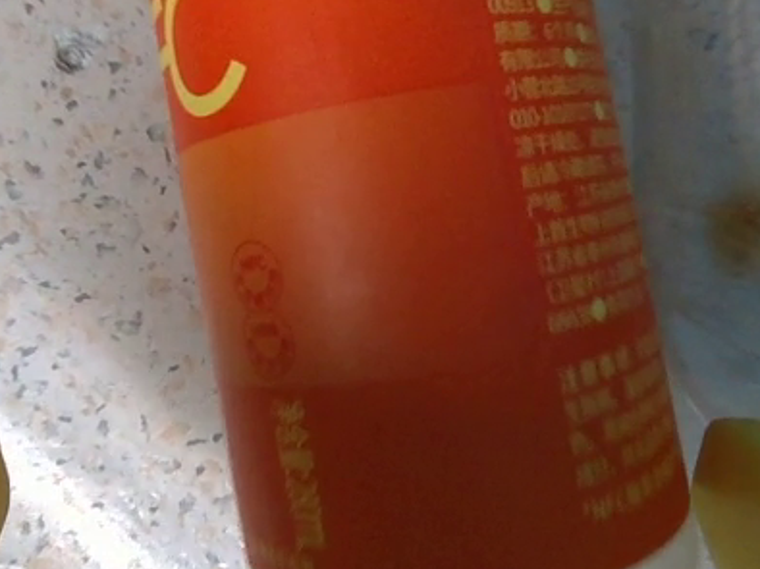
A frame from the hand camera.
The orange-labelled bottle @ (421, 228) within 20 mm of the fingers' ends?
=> No
